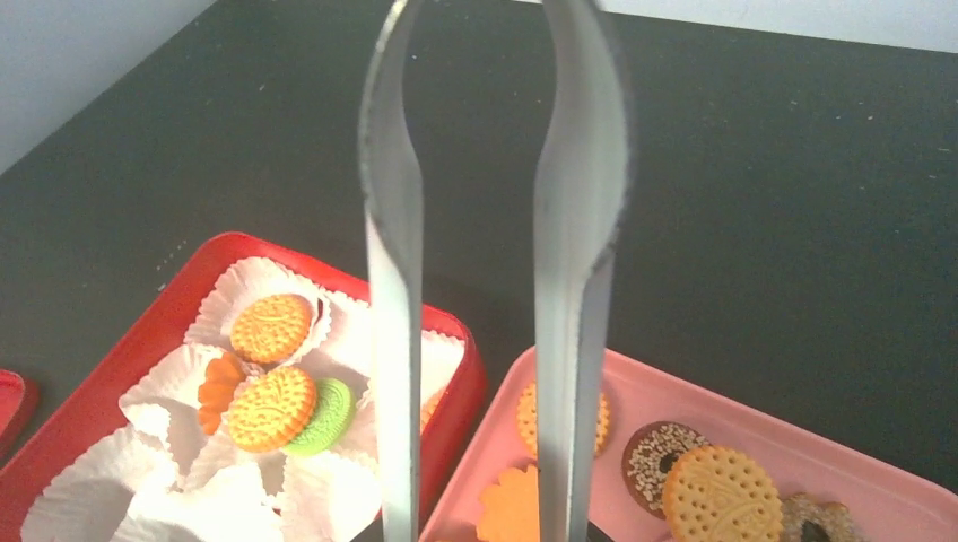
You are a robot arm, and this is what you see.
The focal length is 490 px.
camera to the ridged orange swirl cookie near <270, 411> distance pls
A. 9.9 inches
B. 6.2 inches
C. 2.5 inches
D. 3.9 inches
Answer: A
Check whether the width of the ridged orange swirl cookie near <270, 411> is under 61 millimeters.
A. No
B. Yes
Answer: B
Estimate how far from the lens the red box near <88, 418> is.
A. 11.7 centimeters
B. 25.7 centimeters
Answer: B
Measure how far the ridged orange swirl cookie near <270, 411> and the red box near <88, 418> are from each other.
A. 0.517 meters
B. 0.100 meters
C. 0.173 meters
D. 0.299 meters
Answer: B
